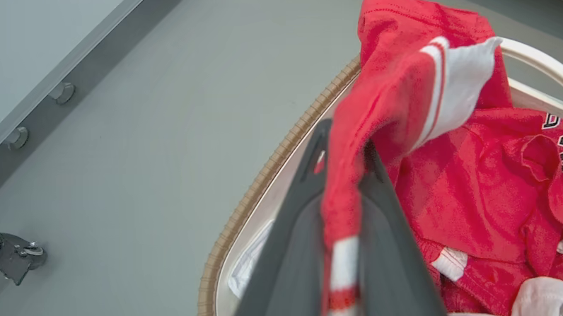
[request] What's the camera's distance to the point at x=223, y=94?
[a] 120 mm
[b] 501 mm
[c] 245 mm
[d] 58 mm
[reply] b
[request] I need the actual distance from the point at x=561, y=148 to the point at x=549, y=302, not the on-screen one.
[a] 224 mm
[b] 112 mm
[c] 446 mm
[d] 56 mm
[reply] b
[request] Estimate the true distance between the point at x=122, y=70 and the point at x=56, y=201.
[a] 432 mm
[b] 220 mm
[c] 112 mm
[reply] b
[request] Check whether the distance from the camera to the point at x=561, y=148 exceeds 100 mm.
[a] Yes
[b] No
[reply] a
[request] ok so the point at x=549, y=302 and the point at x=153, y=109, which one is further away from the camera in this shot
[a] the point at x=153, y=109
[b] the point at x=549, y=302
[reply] a
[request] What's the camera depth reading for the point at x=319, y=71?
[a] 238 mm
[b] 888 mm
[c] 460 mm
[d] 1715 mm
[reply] c
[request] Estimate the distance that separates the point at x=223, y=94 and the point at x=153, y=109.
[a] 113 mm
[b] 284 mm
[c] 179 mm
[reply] a
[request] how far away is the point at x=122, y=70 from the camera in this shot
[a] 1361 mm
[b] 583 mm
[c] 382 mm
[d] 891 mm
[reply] b
